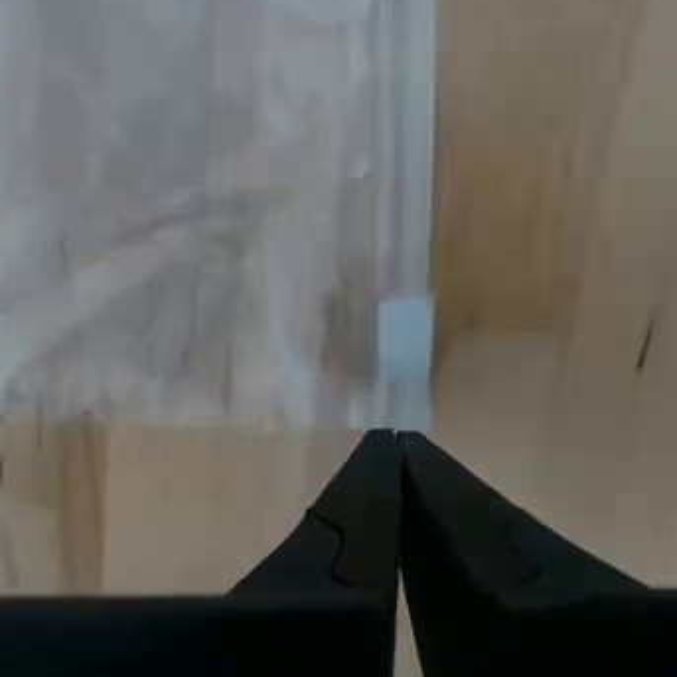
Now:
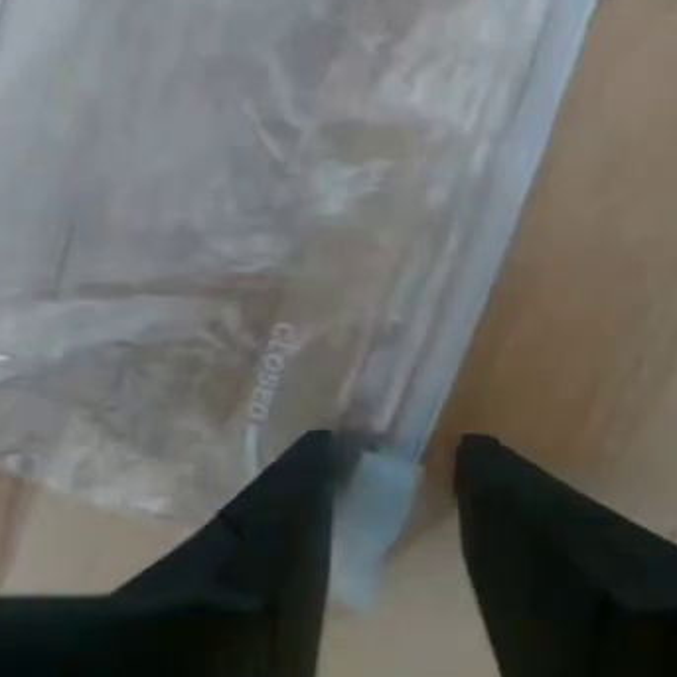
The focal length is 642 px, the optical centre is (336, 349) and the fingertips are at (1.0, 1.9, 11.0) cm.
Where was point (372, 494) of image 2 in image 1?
[397, 334]
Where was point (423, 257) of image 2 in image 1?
[367, 103]
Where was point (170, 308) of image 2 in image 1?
[175, 238]
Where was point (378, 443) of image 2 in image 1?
[386, 293]
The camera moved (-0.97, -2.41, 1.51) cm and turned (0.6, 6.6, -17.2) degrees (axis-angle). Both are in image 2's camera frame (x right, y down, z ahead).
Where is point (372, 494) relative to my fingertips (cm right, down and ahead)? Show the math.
Same point in image 1: (397, 334)
Lens distortion: small
Corrected for the turn = (397, 334) rotated by (-0.6, -6.6, 17.2) degrees = (325, 348)
Parallax in y = 348 - 494 = -146 px
Pixels from centre = 348 - 349 = -1 px
Depth = (focal length * move down - pixels from centre * move ahead) / parallax = (642 * (-2.41) - (-1) * 1.51) / (-146) = (-1547.22 - (-1.51)) / (-146) = -1545.71 / (-146) = 10.6 cm
Right of the camera = (x - centre x) * depth / focal length = (372 - 336) * 10.6 / 642 = 0.6 cm
Down from the camera = (y - centre y) * depth / focal length = (494 - 349) * 10.6 / 642 = 2.4 cm
Offset = (right, down, depth) - fingertips = (0.6, 2.4, 10.6) - (1.0, 1.9, 11.0) = (-0.4, 0.5, -0.4) cm
If I closed now, would that point be between the fingertips? yes
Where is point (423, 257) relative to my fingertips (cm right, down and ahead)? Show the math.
Same point in image 1: (367, 103)
Lens distortion: small
Corrected for the turn = (367, 103) rotated by (-0.6, -6.6, 17.2) degrees = (364, 121)
Parallax in y = 121 - 257 = -136 px
Pixels from centre = 121 - 349 = -228 px
Depth = (focal length * move down - pixels from centre * move ahead) / parallax = (642 * (-2.41) - (-228) * 1.51) / (-136) = (-1547.22 - (-344.28)) / (-136) = -1202.94 / (-136) = 8.8 cm
Right of the camera = (x - centre x) * depth / focal length = (423 - 336) * 8.8 / 642 = 1.2 cm
Down from the camera = (y - centre y) * depth / focal length = (257 - 349) * 8.8 / 642 = -1.3 cm
Offset = (right, down, depth) - fingertips = (1.2, -1.3, 8.8) - (1.0, 1.9, 11.0) = (0.2, -3.2, -2.2) cm
If I closed now, would that point be between the fingertips? no
